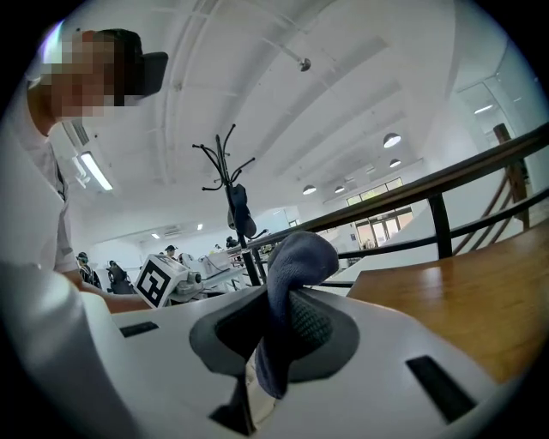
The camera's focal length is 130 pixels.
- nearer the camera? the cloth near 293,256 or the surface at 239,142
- The cloth near 293,256.
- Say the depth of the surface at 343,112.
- 332 cm.
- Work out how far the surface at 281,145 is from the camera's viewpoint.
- 444 cm.
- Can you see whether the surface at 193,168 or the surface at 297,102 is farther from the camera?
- The surface at 193,168.
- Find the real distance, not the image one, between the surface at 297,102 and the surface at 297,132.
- 112 cm.
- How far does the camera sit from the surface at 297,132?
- 402 cm.
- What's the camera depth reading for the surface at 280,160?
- 523 cm.
